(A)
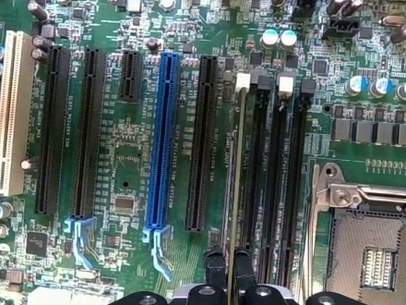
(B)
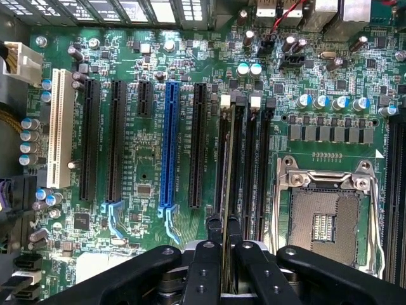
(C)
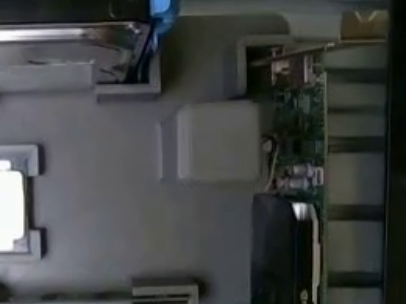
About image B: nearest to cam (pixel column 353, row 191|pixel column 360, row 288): Pixel column 360, row 288.
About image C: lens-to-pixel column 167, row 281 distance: 13.3 in.
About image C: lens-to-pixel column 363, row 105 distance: 14.8 in.
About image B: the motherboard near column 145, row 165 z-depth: 7.4 in.
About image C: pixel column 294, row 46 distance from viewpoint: 12.8 in.
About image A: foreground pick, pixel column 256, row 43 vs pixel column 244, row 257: Pixel column 244, row 257.
